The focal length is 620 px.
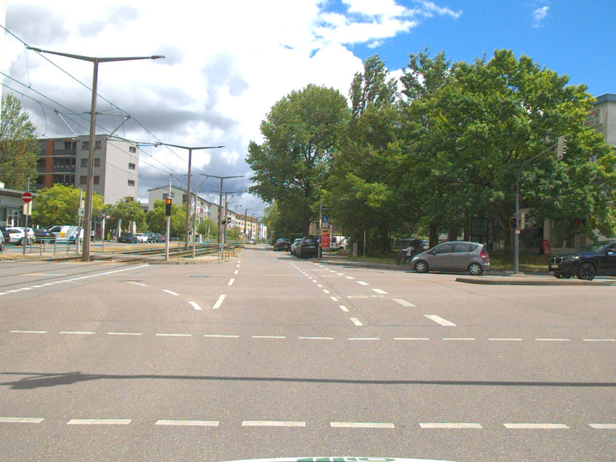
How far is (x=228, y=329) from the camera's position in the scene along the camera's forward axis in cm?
970

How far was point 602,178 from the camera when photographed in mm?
34914

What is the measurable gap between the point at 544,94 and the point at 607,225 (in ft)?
24.9

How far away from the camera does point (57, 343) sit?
27.2 ft

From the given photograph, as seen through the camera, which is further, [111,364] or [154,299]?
[154,299]

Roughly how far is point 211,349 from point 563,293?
38.1ft

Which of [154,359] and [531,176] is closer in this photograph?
[154,359]

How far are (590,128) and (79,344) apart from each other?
134ft

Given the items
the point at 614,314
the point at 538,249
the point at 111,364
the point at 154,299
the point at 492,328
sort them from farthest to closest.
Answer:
the point at 538,249 → the point at 154,299 → the point at 614,314 → the point at 492,328 → the point at 111,364

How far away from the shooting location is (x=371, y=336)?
9.28 m

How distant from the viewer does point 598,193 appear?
3374 cm

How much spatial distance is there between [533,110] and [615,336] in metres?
28.2

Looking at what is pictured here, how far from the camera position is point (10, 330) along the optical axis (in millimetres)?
9219

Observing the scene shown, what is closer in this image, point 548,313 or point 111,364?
point 111,364

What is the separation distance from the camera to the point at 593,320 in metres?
11.3

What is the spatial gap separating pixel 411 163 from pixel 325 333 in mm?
35513

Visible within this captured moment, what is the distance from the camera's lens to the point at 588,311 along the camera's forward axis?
1258 cm

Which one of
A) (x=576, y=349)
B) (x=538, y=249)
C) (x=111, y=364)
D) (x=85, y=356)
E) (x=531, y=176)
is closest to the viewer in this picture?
(x=111, y=364)

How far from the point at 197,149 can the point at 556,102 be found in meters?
35.7

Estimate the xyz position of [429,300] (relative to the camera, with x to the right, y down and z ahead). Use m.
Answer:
(2.82, 1.55, 14.43)

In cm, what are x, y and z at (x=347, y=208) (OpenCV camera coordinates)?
(303, -160, 4712)

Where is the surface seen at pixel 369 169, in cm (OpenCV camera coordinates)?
(486, -459, 4912)

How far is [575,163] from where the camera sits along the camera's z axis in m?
34.1
